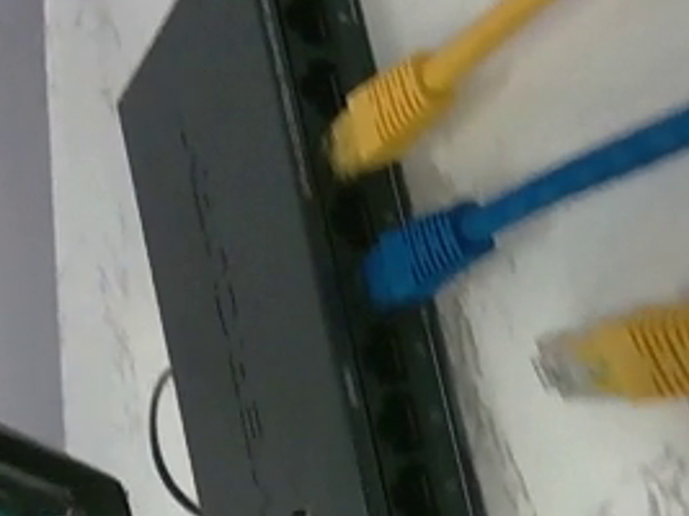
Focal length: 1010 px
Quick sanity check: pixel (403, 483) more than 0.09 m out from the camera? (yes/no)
Yes.

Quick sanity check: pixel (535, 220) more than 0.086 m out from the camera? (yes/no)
Yes.

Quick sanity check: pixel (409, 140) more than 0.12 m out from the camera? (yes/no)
Yes.

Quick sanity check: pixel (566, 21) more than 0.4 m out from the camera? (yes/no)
No.

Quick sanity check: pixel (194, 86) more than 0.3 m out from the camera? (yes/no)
No.

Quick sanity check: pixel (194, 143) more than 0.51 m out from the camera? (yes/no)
No.

